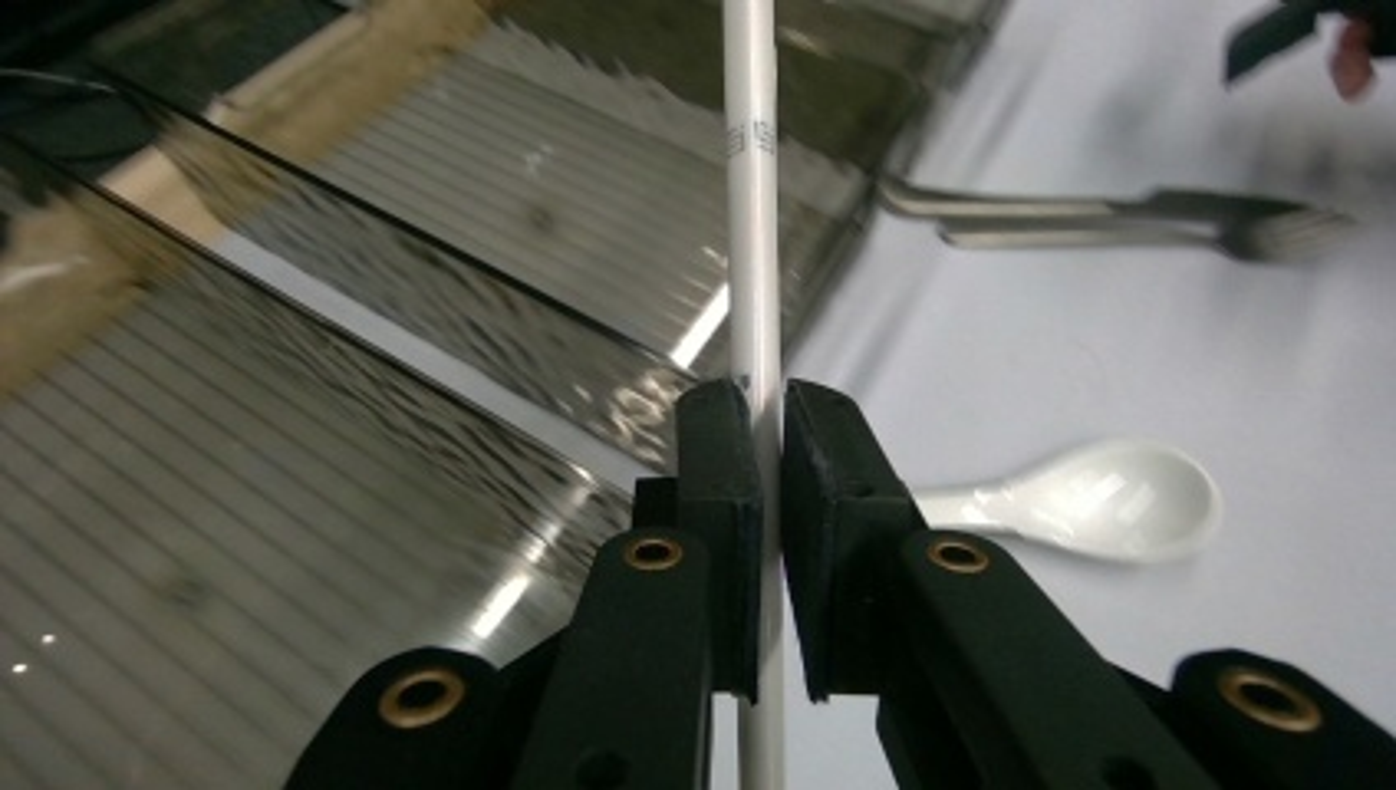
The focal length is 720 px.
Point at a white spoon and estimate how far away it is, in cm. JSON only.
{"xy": [1117, 501], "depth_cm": 26.2}
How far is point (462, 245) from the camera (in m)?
0.31
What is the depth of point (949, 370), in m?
0.29
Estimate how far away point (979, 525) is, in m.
0.24
